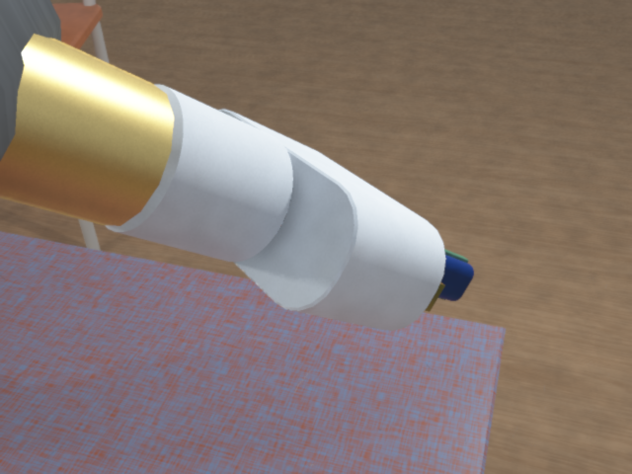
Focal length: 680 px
<question>Check which of pixel (275, 154) and pixel (465, 249) is farther from the camera.</question>
<answer>pixel (465, 249)</answer>
<question>Distance of pixel (73, 409) from camera < 0.99 metres?</question>
<answer>yes</answer>
<question>How far does pixel (621, 166) lie from the point of view of this shot?</question>
<answer>1.832 metres</answer>
<question>I'm trying to tell which is farther from the camera, pixel (449, 286) or pixel (582, 397).</question>
<answer>pixel (582, 397)</answer>
<question>What is the distance between the camera and pixel (472, 411)?</question>
<answer>0.429 metres</answer>
